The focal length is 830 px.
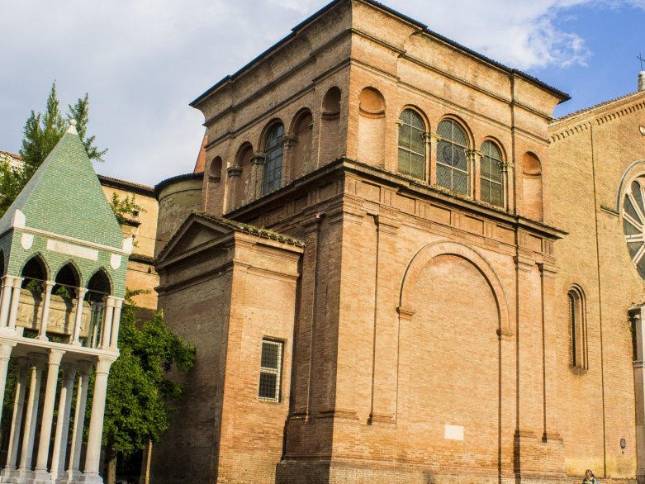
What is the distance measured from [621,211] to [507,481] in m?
11.9

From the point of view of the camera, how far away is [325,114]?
2331 cm

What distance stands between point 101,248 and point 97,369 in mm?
2360

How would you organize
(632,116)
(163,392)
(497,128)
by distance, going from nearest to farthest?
1. (163,392)
2. (497,128)
3. (632,116)

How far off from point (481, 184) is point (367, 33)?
19.5 ft

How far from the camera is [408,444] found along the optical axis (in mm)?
21123

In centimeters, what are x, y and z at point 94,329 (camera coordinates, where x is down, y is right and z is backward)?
(181, -473, -1736)

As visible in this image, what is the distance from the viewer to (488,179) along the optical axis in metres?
25.7

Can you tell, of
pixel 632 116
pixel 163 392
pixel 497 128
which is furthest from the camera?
pixel 632 116

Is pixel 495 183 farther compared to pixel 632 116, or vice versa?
pixel 632 116

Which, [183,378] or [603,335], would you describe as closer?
[183,378]

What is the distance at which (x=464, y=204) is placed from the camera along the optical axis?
23836 millimetres

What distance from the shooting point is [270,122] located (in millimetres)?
26000

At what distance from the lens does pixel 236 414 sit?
2055 cm

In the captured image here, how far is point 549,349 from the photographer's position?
24879mm

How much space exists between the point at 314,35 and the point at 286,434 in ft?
36.9

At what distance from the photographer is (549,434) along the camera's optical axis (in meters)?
24.2

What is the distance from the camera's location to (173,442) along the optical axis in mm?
22650

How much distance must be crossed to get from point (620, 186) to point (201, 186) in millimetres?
15897

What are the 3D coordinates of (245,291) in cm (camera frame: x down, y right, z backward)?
(128, -198, -2144)

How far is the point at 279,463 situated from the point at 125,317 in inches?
254

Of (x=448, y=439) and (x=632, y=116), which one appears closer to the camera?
(x=448, y=439)

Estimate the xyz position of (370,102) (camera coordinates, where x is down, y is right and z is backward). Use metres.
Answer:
(-3.88, 1.33, -23.10)
